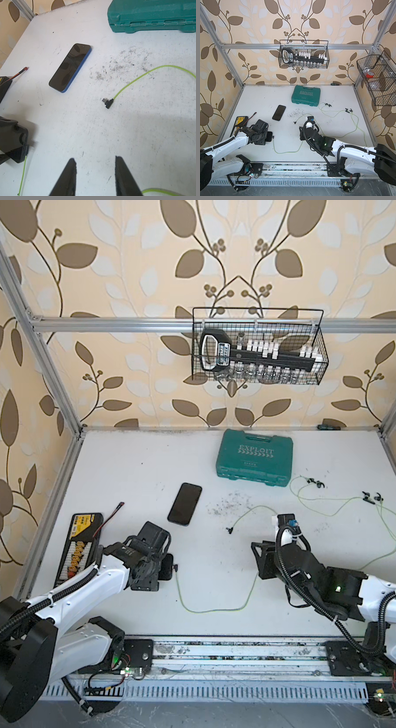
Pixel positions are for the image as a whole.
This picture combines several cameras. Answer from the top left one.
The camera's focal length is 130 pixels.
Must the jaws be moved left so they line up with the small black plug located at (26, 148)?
Yes.
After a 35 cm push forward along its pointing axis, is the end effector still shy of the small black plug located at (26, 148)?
No.
